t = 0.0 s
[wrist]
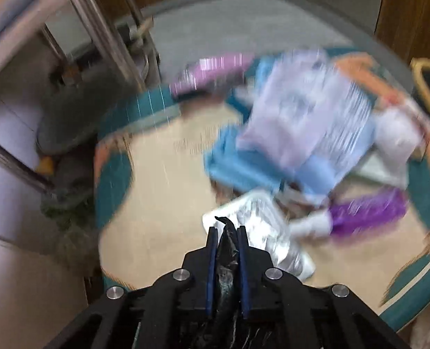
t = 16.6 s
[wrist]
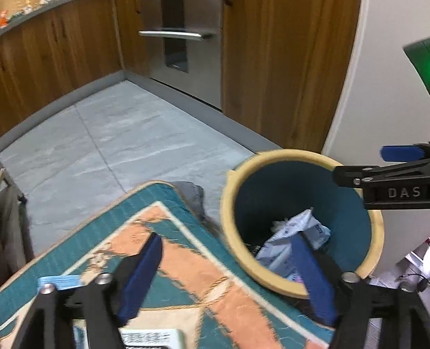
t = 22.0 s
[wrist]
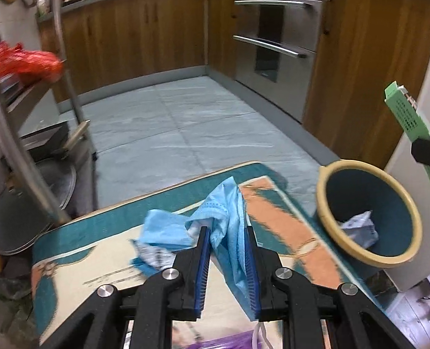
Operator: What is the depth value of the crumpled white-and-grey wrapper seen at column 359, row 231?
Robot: 38.7cm.
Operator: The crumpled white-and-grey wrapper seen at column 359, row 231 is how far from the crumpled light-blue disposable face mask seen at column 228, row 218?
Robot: 42.8cm.
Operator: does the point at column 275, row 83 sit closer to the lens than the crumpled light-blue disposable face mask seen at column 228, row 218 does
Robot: No.
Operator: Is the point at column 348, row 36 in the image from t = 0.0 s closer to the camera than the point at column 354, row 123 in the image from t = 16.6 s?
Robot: No.
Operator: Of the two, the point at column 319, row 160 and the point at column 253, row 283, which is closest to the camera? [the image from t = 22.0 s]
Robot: The point at column 253, row 283.
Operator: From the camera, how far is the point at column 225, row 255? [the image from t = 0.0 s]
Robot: 10.0cm.
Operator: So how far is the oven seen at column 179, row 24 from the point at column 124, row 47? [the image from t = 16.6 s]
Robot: 72.7cm.
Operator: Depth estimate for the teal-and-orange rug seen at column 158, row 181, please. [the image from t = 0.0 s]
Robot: 24.4cm.
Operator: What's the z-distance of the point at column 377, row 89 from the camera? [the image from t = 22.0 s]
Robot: 45.0cm.
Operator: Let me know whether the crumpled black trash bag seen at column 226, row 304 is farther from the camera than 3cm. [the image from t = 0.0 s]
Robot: Yes.
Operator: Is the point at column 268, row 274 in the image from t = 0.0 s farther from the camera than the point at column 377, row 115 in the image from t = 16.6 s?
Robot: No.
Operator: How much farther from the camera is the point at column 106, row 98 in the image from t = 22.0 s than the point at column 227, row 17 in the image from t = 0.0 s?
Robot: 43.7cm.
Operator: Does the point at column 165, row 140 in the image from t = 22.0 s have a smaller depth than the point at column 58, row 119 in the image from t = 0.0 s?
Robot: No.
